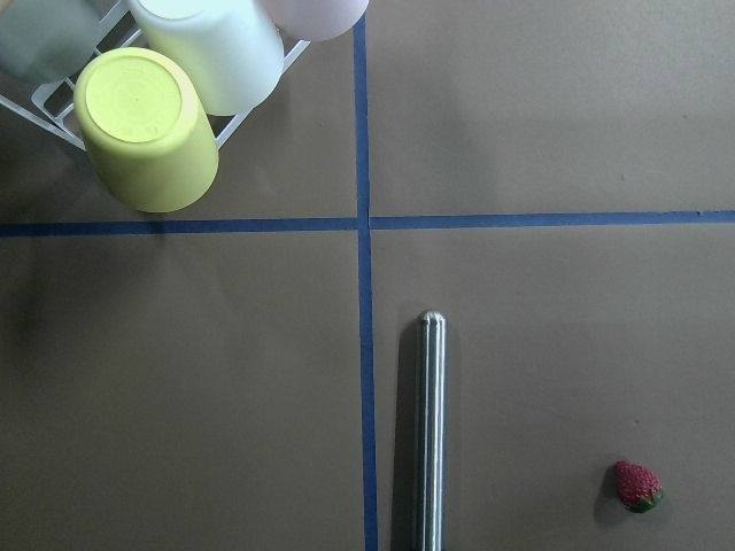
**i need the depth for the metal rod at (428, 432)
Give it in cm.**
39 cm

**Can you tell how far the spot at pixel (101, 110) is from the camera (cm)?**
25 cm

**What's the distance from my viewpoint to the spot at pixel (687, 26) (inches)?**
17 in

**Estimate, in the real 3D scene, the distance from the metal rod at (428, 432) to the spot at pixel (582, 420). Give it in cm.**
12 cm

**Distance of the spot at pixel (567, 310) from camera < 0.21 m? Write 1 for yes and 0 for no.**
0

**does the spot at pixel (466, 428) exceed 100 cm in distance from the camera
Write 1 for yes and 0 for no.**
0

